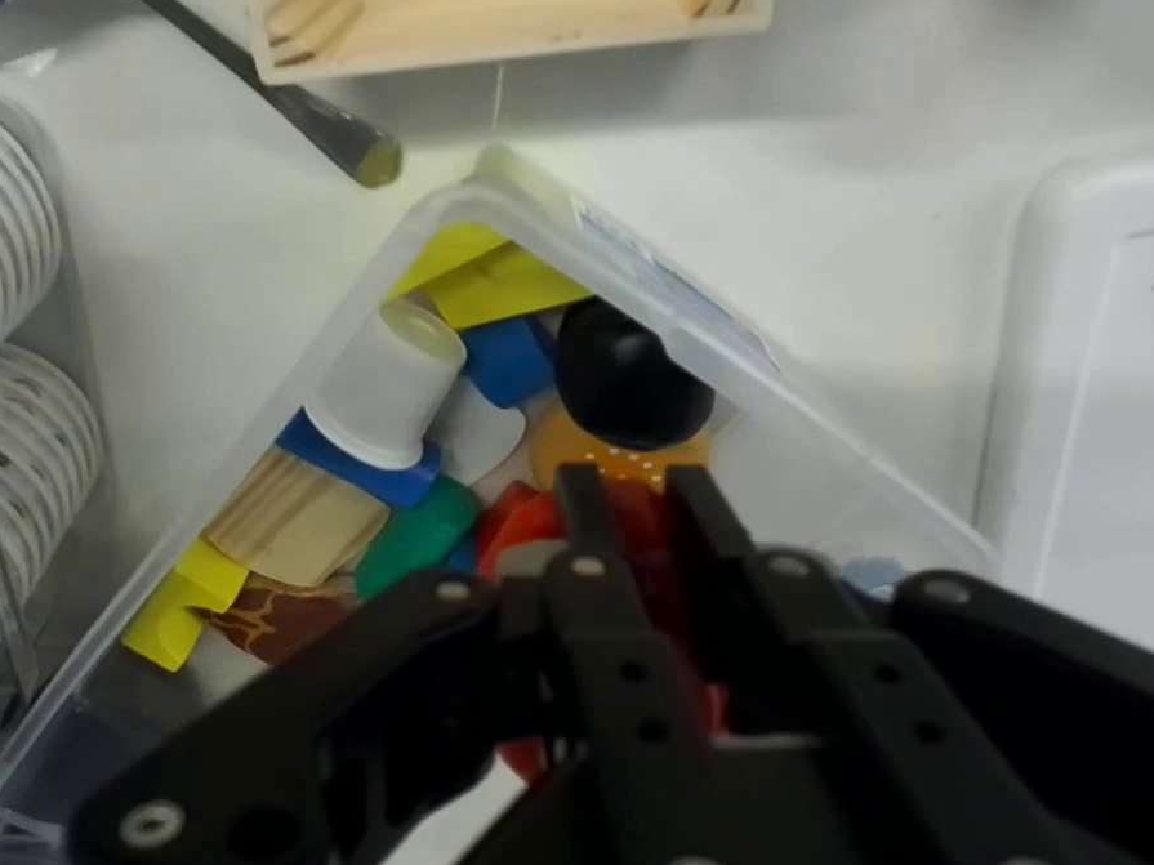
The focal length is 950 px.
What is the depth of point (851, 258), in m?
0.33
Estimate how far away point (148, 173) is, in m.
0.34
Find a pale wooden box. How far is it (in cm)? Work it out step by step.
Pixel: (355, 13)
Opposite edges: (252, 18), (769, 18)
Apparent size = 769 - 252 = 517 px
Actual size ≈ 15.4 cm
Distance = focal length × actual size / apparent size = 950 × 15.4 / 517 = 28.3 cm
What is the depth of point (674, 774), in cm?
8.1
